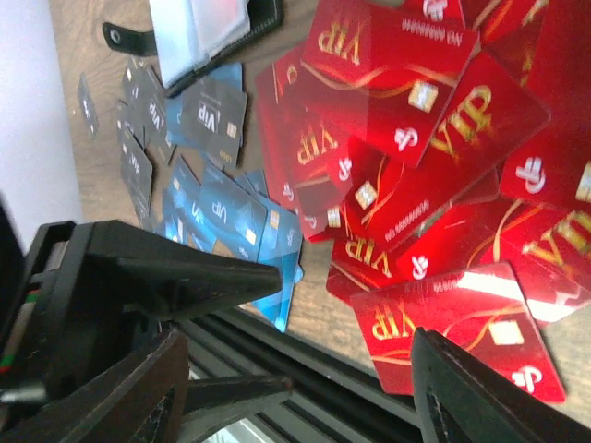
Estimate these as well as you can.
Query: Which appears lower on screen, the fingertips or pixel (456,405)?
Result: In the 2D image, pixel (456,405) appears lower than the fingertips.
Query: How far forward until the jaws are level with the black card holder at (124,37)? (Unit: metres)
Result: The axial distance from the jaws to the black card holder at (124,37) is 0.258 metres.
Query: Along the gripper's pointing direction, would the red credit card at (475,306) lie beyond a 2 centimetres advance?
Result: Yes.
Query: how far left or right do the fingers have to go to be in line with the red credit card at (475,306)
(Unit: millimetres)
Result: Lining my fingers up with the red credit card at (475,306) takes a sideways move of 72 millimetres to the right.
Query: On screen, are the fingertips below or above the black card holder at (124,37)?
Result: The fingertips appear below the black card holder at (124,37) in the photo.
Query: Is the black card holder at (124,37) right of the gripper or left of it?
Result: The lateral correction needed for the black card holder at (124,37) is to the left.
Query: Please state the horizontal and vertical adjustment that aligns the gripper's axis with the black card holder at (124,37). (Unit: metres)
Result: To center the black card holder at (124,37) on the tool axis, the gripper moves 0.145 metres to the left and 0.085 metres up.
